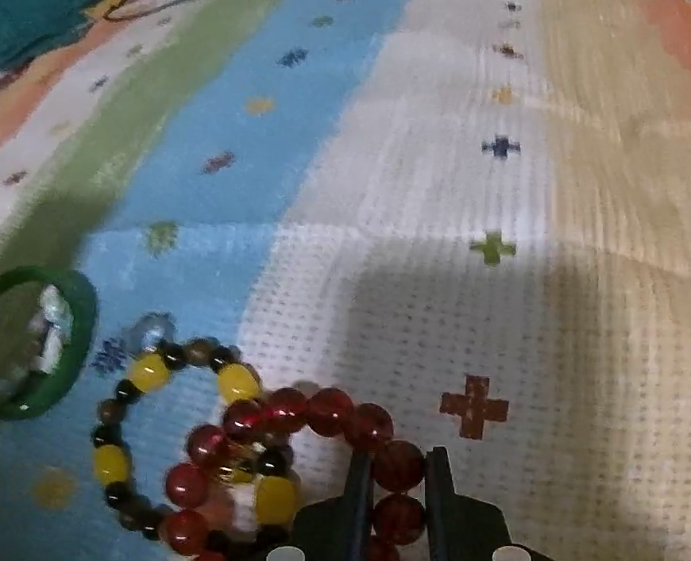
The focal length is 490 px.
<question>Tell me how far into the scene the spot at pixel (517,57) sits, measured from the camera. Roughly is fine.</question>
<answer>26 centimeters</answer>
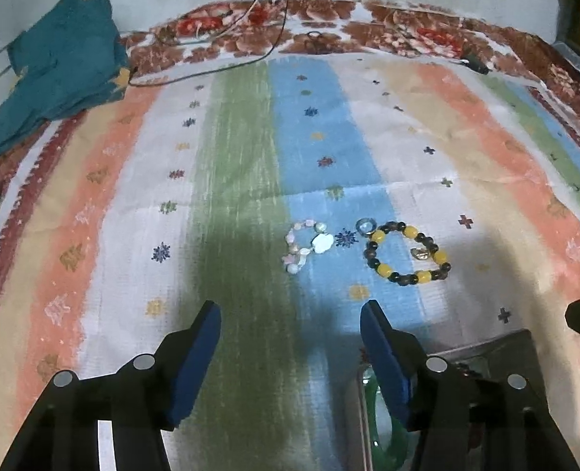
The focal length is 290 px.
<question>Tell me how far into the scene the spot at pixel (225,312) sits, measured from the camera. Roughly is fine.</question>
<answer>24 centimeters</answer>
